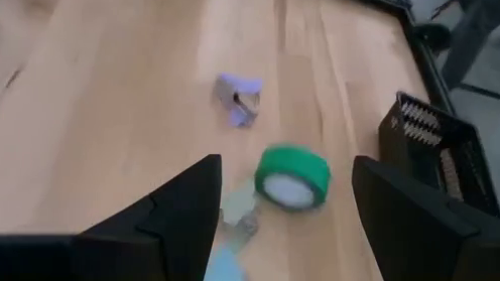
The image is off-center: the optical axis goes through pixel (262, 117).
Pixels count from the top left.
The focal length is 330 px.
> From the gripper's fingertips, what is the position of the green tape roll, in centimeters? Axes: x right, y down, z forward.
1.5, 2.6, 14.5
